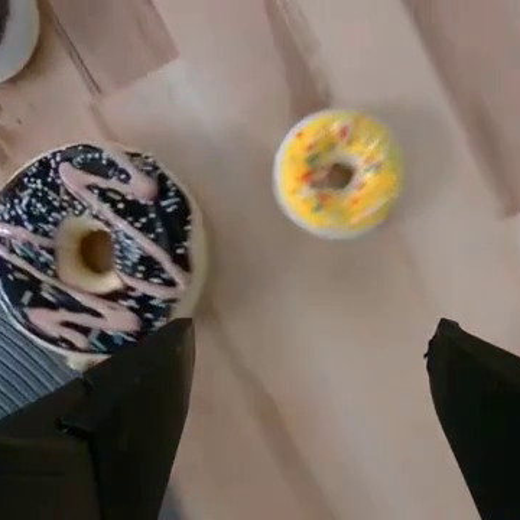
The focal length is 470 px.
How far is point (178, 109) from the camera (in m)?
0.19
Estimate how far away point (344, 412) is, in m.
0.20
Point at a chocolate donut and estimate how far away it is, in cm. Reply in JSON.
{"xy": [88, 189], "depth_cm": 16.2}
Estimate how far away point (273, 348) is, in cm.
19.9
